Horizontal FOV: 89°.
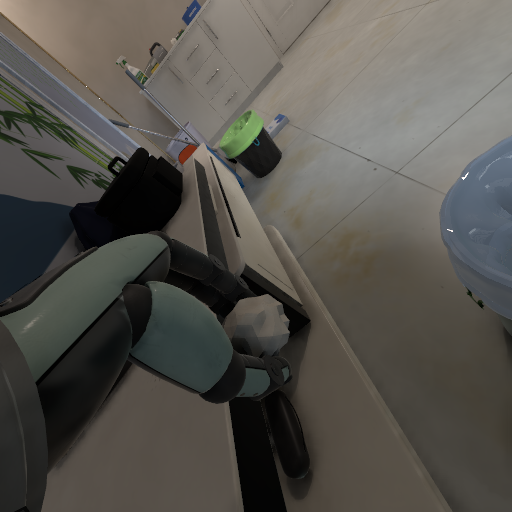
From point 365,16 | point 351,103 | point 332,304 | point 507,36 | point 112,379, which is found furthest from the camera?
point 365,16

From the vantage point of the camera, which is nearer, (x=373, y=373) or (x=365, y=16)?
(x=373, y=373)

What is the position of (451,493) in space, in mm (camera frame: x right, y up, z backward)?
(306, -371, -406)

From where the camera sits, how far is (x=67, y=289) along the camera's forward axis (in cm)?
6.1

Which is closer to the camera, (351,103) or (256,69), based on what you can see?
(351,103)

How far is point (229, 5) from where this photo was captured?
2.200m

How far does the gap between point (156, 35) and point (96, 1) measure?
51.1 cm

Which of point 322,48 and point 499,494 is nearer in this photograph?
point 499,494

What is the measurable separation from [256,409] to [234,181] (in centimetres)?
121.4

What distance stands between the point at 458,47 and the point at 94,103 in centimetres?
194.5

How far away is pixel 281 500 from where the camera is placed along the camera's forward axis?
0.633ft

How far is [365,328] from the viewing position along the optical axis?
63.6 centimetres

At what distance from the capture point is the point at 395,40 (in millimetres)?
1293

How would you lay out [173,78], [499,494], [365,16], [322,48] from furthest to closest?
[173,78] > [322,48] > [365,16] > [499,494]

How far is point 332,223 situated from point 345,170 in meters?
0.259

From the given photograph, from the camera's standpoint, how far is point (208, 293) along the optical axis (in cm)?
15.9

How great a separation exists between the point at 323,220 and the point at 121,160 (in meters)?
0.668

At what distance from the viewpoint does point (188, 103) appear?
2521 millimetres

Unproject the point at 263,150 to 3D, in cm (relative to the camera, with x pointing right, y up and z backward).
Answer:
(4.0, 56.6, -139.6)

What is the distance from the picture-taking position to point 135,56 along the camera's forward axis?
2.561 m

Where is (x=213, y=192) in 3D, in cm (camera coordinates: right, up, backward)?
(-13.8, 20.6, -84.2)

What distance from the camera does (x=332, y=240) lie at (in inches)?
34.15

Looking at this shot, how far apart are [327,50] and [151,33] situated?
175.0cm
